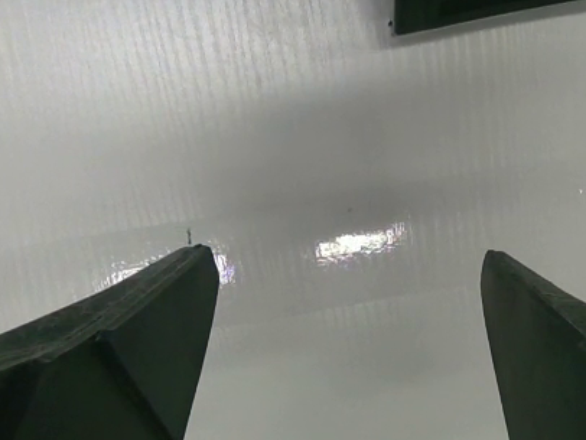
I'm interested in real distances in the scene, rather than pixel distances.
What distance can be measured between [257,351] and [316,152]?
3.47 inches

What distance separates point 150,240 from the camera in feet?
0.769

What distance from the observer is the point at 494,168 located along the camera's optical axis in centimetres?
22.7

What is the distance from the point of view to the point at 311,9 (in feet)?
0.699

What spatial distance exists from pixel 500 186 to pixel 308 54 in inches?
3.79

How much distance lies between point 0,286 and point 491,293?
195mm

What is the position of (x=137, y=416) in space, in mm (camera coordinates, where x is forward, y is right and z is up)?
(106, -27, -35)

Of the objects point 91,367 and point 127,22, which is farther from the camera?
point 127,22

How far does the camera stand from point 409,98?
22.1 cm

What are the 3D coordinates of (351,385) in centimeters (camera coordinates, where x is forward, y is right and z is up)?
(24.9, 2.6, -7.3)

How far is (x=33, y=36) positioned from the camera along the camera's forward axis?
216mm

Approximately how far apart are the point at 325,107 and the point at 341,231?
51mm

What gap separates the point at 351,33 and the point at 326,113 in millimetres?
32

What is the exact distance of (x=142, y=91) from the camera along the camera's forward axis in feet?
0.724

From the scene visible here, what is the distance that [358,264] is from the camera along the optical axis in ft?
0.777

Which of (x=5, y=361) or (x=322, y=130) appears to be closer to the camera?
(x=5, y=361)

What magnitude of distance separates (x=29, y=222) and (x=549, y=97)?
0.701 feet

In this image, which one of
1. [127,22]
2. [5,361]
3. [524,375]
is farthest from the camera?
[127,22]

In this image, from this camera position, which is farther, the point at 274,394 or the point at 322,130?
the point at 274,394

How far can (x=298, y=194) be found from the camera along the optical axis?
0.230 meters

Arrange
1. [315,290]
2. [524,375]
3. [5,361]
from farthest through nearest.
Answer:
[315,290]
[524,375]
[5,361]

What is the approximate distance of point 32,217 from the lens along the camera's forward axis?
0.761 feet

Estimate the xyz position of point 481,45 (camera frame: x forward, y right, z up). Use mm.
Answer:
(216, 75, 70)
